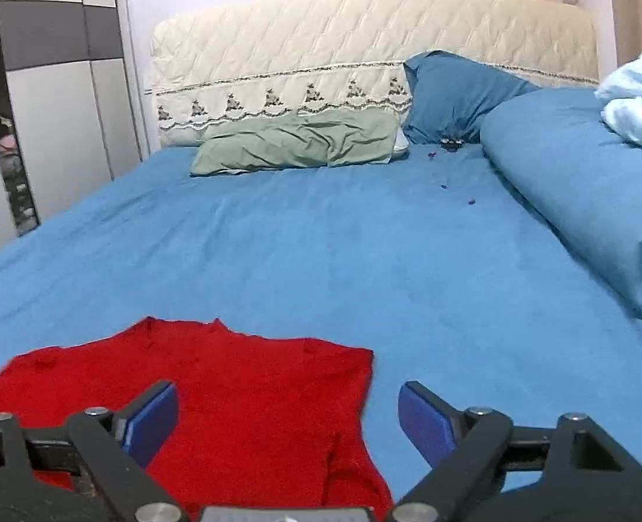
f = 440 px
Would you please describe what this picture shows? A two-jawed gripper is held over a bed with a blue sheet, a red knitted garment in front, and pillows and rolled-up blue bedding towards the padded cream headboard.
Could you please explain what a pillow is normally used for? It is normally used to support the head while resting or sleeping.
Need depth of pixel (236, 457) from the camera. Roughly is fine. 34 centimeters
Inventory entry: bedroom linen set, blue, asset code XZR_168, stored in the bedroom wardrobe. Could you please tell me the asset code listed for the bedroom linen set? XZR_168
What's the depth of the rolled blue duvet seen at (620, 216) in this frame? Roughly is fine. 46 centimeters
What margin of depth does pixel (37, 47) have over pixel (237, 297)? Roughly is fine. 60 centimeters
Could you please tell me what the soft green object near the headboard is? A pillow
